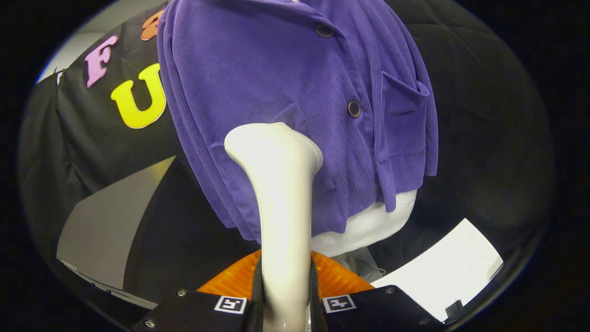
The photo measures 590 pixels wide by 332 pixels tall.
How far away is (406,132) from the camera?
24.6 centimetres

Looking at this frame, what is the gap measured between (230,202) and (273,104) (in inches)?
6.74

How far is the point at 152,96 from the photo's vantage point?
0.579 meters

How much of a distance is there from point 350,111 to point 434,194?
2.610ft

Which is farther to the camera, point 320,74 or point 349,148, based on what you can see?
point 349,148

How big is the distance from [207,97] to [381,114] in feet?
0.718

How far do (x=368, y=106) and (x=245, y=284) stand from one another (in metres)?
0.248

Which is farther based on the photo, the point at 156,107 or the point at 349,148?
the point at 156,107

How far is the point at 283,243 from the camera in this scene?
0.106 metres

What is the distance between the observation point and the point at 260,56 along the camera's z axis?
0.589 feet

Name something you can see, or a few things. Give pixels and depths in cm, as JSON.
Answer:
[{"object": "purple jacket", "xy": [267, 75], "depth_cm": 19.4}, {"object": "white mannequin", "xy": [368, 228], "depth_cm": 30.6}, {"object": "white steamer", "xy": [278, 200], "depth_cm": 11.8}]

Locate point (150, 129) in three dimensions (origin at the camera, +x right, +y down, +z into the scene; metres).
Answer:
(-0.656, -0.200, 0.638)

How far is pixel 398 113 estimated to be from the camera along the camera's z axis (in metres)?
0.225

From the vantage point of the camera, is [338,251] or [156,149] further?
[156,149]

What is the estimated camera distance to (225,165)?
23.1cm

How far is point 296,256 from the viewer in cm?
10.3

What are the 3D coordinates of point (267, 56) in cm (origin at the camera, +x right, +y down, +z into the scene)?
(-2.9, -15.0, 18.1)

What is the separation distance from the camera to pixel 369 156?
243 mm
